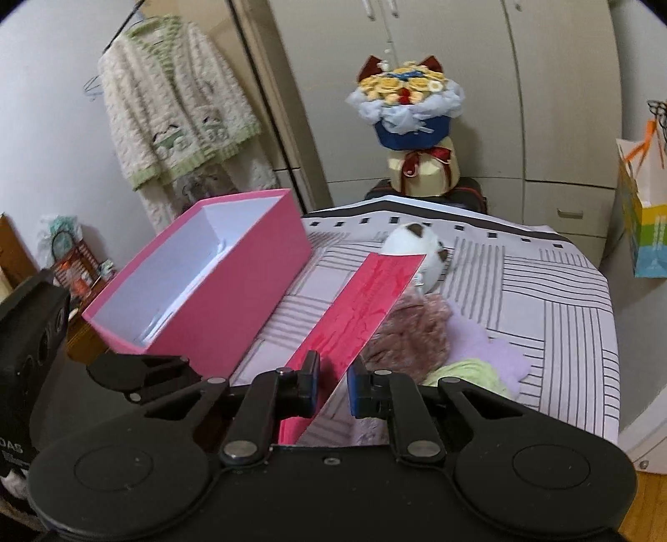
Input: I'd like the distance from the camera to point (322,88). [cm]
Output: 86.2
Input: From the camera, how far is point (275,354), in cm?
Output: 34.6
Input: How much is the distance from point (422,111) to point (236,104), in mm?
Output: 756
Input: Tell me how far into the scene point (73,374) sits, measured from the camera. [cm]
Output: 13.7
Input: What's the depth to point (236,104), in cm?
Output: 99.0
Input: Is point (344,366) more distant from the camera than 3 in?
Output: Yes.
